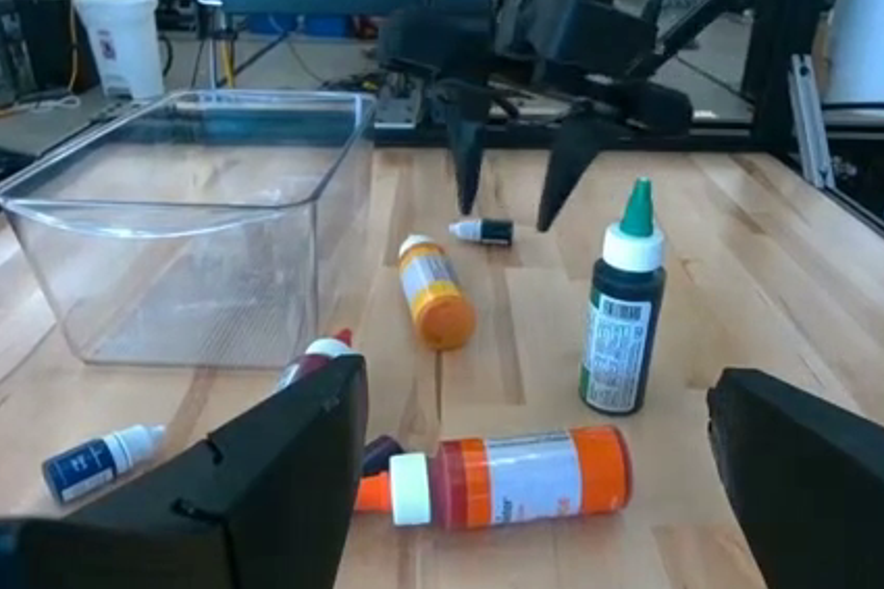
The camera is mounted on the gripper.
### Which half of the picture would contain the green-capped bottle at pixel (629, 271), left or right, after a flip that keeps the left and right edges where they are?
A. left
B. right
B

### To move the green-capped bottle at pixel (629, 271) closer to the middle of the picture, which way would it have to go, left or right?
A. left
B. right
A

